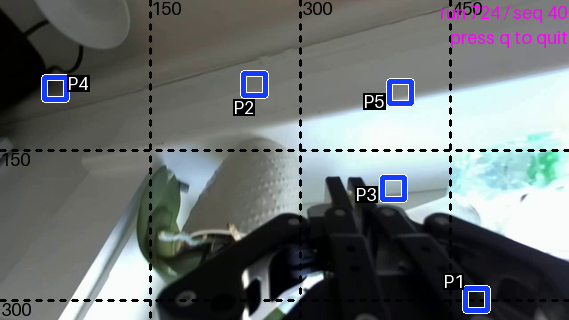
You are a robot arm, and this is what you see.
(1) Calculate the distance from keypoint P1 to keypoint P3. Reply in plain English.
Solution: The distance separating keypoint P1 and keypoint P3 is roughly 0.237 m.
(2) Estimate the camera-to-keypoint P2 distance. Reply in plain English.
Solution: The distance between the lens and keypoint P2 is 0.361 m.
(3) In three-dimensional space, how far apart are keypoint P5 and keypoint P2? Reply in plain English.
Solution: In the real scene, keypoint P5 and keypoint P2 are separated by 0.169 m, point to point.
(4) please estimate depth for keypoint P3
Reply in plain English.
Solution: Relative to the camera, keypoint P3 sits at a depth of 0.305 m.
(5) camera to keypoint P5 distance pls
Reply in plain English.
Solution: The camera sees keypoint P5 at a depth of 0.249 m.
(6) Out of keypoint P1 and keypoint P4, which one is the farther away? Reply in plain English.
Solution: Between keypoint P1 and keypoint P4, the one lying at greater depth is keypoint P4.
